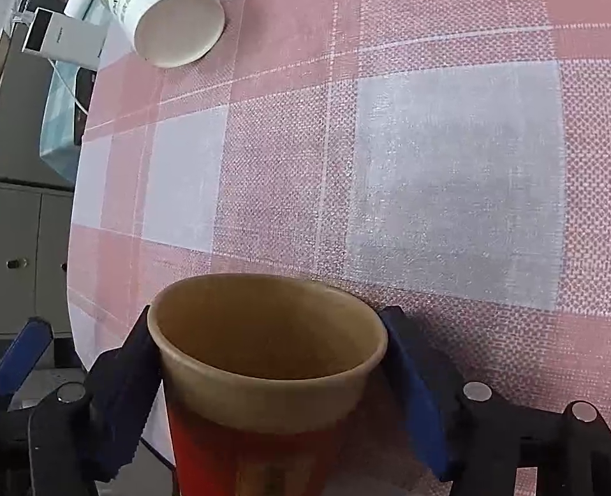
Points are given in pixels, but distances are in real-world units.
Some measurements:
Input: how far apart the point at <581, 252> and the point at <235, 316>
Output: 11.6 cm
Input: What is the true 3D distance from the point at <179, 357> to the point at <330, 368>?
Output: 6.1 cm
Input: Where in the image can you see the tabletop?
Output: <478, 65>
